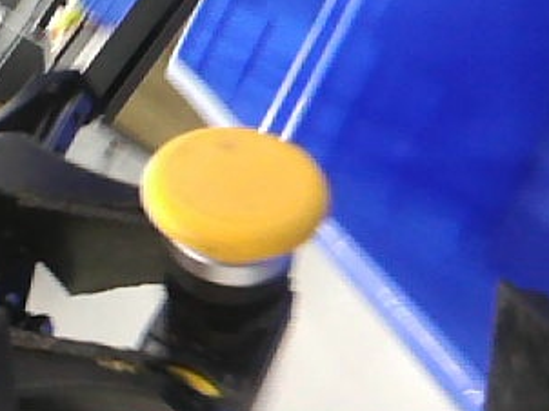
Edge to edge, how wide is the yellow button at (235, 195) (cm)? roughly 3.8cm
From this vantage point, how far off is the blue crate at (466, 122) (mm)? It's 579mm away.
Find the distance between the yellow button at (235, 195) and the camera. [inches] It's roughly 7.1in from the lens.
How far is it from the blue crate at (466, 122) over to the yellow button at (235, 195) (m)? ~0.427m
